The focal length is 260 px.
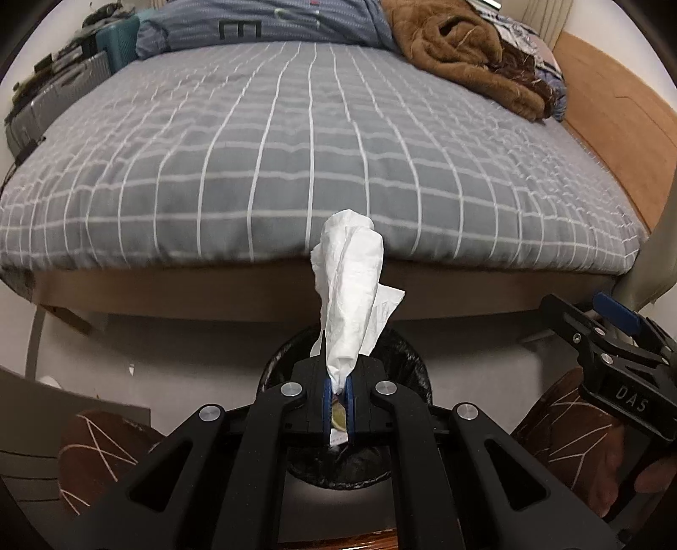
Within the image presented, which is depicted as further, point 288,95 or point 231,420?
point 288,95

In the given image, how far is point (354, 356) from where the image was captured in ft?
0.304

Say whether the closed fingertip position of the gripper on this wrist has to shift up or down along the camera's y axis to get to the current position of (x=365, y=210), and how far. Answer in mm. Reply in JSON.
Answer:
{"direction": "up", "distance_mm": 91}

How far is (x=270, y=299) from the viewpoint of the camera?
13.33 inches

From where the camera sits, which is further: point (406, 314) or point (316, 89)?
point (406, 314)

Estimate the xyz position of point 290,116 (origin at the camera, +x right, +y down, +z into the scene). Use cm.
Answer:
(-5.2, -18.5, 25.5)

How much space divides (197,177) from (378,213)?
163mm

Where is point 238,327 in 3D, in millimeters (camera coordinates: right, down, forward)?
(-258, 131, 649)

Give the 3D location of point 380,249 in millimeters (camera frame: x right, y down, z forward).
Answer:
(20, -13, 116)

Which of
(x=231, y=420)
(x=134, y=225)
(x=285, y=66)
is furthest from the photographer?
(x=285, y=66)

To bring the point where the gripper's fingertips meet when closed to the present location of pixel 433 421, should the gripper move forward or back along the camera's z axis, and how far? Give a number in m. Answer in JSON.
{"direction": "back", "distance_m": 0.064}

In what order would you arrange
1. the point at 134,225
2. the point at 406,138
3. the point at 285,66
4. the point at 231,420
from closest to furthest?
1. the point at 231,420
2. the point at 134,225
3. the point at 406,138
4. the point at 285,66

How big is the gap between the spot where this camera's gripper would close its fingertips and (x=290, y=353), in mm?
287

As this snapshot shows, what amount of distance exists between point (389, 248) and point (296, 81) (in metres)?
0.326

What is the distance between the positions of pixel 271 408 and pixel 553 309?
15.4 centimetres

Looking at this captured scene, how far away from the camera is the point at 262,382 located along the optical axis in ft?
1.171

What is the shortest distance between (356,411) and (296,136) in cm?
24.4

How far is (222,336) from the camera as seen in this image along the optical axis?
24.81 inches

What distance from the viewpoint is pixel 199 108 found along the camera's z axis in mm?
252

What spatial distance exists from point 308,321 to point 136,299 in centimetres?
28.6

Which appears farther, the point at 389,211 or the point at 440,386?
the point at 440,386

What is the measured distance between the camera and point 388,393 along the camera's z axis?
72 millimetres

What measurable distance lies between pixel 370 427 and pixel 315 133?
25.4 cm

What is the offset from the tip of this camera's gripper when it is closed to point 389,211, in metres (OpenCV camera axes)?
(0.045, -0.091, 0.082)

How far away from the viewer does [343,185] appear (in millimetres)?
210

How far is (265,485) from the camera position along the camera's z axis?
0.040m

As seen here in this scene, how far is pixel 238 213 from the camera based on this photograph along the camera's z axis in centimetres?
19.9
